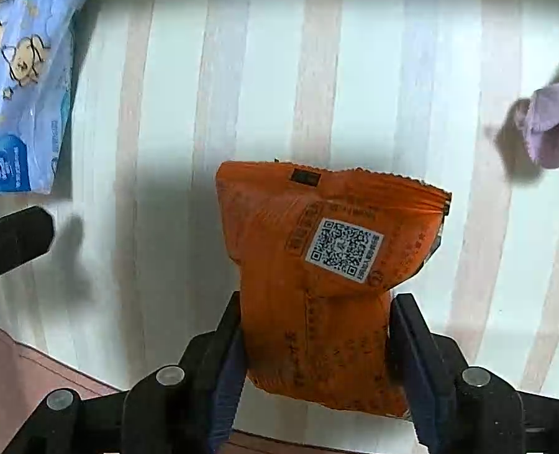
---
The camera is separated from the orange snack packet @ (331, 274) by four inches.
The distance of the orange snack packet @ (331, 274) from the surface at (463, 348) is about three inches.
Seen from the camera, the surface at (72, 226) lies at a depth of seven inches.
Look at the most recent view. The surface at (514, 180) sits four inches from the camera.
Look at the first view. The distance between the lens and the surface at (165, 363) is seven inches.
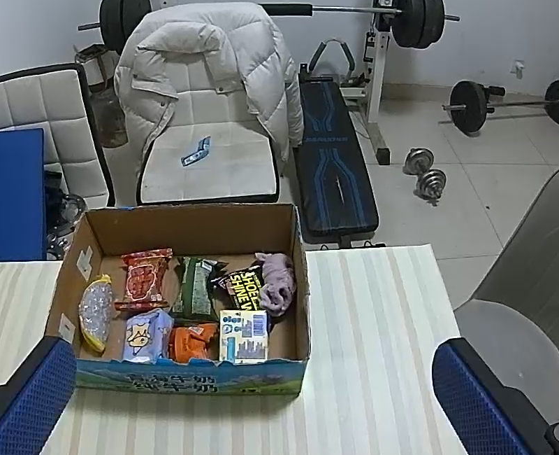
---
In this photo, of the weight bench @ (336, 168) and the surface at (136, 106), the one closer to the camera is the surface at (136, 106).
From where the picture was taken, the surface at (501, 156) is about eighty inches away.
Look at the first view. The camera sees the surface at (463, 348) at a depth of five inches.
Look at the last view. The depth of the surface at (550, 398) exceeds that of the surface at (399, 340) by seven inches.
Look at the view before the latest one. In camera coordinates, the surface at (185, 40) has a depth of five inches.
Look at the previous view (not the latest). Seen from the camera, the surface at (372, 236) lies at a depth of three inches.
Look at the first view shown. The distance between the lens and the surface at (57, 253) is seven inches.
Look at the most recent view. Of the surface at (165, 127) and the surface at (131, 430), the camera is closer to the surface at (131, 430).
